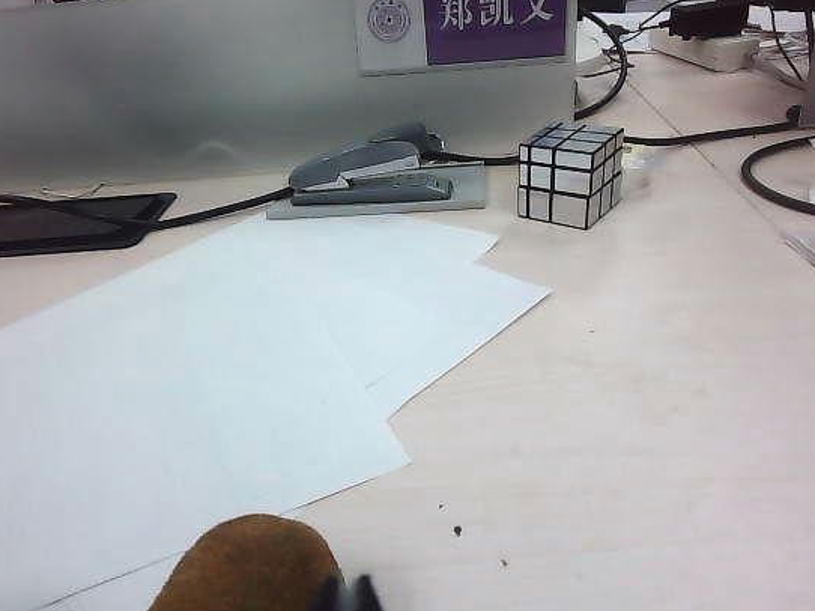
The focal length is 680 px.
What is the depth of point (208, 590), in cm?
19.9
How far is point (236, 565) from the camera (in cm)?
20.6
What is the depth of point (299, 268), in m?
0.48
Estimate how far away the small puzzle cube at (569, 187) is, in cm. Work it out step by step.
Actual size ≈ 7.6 cm
Opposite edges: (568, 224), (572, 123)
Apparent size = √((572 − 568)² + (224 − 123)²) = 101 px
Depth = focal length × actual size / apparent size = 680 × 7.6 / 101 = 51.2 cm
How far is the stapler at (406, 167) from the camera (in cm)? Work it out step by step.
Actual size ≈ 16.7 cm
Opposite edges: (293, 174), (480, 163)
Apparent size = √((480 − 293)² + (174 − 163)²) = 187 px
Depth = focal length × actual size / apparent size = 680 × 16.7 / 187 = 60.7 cm
